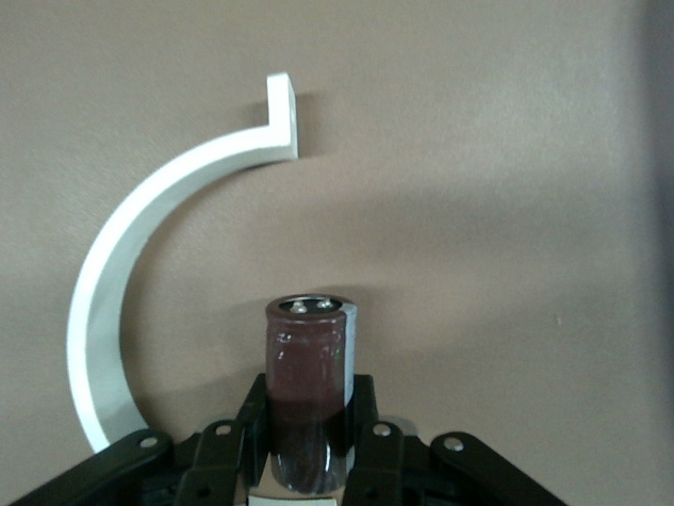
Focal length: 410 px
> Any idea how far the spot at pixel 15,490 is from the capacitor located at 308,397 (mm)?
About 150 mm.
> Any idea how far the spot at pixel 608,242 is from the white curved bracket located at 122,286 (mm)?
About 202 mm.
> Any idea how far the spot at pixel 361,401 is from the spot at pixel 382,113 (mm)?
About 110 mm.
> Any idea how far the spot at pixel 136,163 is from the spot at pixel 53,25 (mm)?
About 60 mm.
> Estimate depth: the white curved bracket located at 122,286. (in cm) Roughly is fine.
About 16 cm.
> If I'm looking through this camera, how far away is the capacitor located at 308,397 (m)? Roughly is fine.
About 0.12 m.
